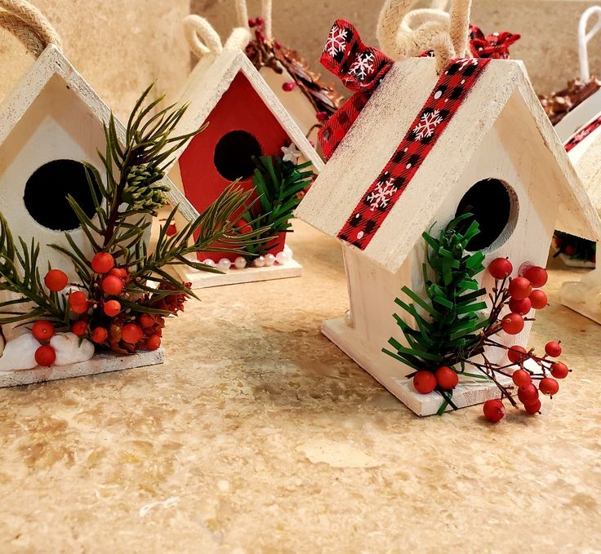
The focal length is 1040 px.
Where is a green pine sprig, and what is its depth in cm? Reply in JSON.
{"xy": [443, 305], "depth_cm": 37.9}
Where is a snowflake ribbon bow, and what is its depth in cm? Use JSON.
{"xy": [352, 77], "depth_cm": 41.3}
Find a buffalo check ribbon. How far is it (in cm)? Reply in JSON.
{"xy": [411, 151], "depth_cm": 38.1}
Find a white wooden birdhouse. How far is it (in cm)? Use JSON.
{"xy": [230, 140], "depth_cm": 54.3}
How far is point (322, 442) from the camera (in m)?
0.37
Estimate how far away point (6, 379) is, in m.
0.40
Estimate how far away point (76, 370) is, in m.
0.41
